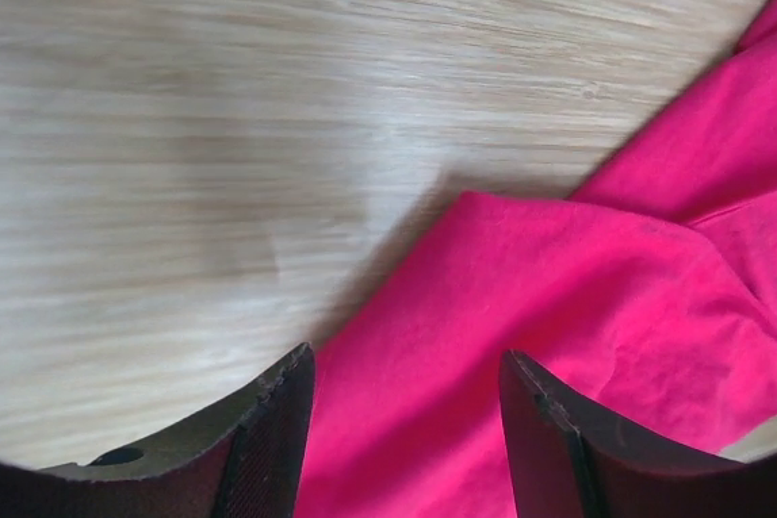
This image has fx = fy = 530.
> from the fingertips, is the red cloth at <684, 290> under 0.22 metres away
Yes
